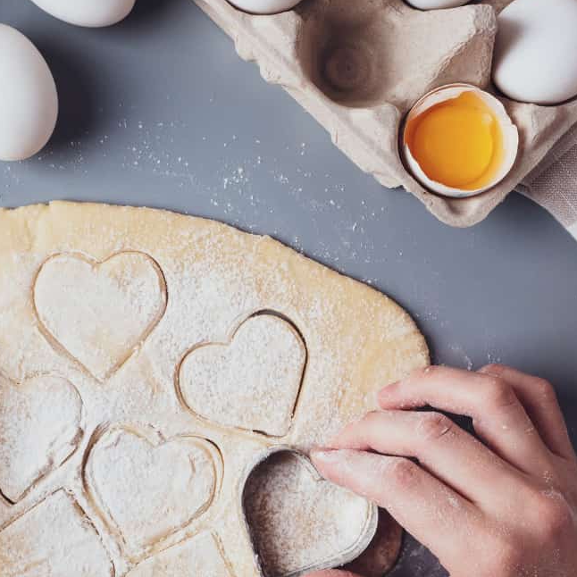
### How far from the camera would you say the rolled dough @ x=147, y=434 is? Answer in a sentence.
The rolled dough @ x=147, y=434 sits 40.3 centimeters from the camera.

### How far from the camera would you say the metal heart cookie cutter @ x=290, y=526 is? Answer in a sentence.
The metal heart cookie cutter @ x=290, y=526 sits 40.2 centimeters from the camera.

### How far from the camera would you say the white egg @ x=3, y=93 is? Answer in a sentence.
The white egg @ x=3, y=93 sits 36.9 centimeters from the camera.

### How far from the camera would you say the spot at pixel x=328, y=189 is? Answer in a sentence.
The spot at pixel x=328, y=189 sits 41.0 centimeters from the camera.

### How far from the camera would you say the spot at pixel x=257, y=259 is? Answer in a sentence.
The spot at pixel x=257, y=259 sits 40.2 centimeters from the camera.

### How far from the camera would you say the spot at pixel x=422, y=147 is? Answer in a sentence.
The spot at pixel x=422, y=147 sits 37.1 centimeters from the camera.

